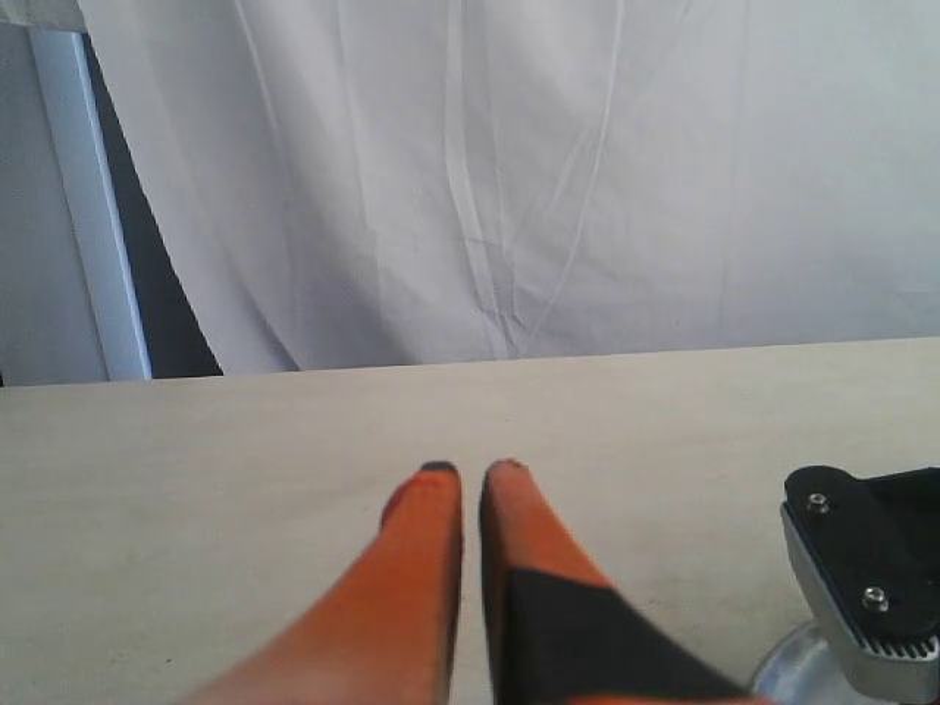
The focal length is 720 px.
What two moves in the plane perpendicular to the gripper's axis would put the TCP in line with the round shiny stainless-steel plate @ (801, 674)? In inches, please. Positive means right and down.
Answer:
[+6.0, +7.9]
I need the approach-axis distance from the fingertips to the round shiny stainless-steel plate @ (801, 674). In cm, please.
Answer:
15.6
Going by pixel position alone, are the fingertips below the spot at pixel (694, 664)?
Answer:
no
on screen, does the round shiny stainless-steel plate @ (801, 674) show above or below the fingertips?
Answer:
below
